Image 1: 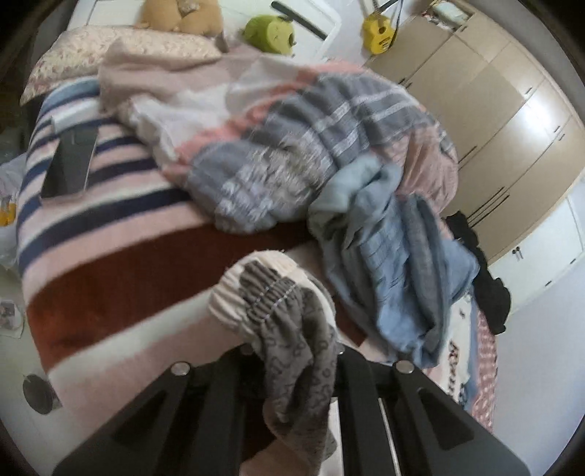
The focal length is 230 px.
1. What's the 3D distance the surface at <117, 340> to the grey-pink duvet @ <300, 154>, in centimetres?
roughly 27 centimeters
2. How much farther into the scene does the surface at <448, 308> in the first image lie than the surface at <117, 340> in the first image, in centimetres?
roughly 12 centimeters
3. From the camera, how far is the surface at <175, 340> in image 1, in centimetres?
roughly 16 centimeters
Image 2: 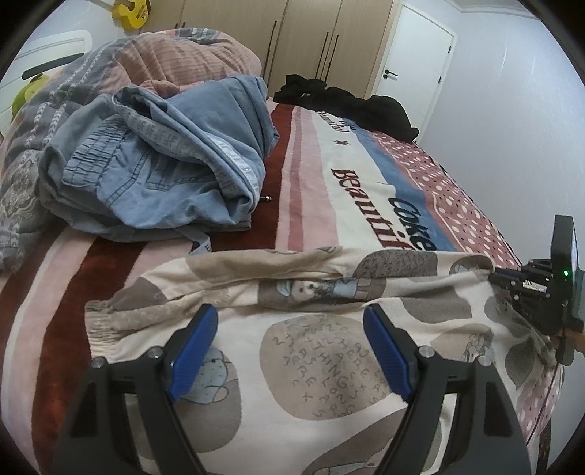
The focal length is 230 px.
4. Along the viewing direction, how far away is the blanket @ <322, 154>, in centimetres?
roughly 46 centimeters
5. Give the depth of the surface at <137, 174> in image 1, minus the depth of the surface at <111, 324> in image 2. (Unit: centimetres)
12 centimeters
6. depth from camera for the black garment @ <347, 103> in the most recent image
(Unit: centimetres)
roughly 82 centimeters
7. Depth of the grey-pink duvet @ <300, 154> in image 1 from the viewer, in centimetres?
roughly 26 centimeters
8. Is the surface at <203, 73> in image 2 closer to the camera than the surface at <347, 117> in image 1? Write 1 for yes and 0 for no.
0
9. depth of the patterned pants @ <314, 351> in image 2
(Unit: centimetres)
roughly 14 centimeters
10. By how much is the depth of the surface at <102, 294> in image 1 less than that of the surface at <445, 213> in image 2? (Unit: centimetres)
25 centimeters
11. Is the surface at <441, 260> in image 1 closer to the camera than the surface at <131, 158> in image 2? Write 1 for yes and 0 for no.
0
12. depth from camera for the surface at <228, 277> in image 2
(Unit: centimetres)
roughly 15 centimeters
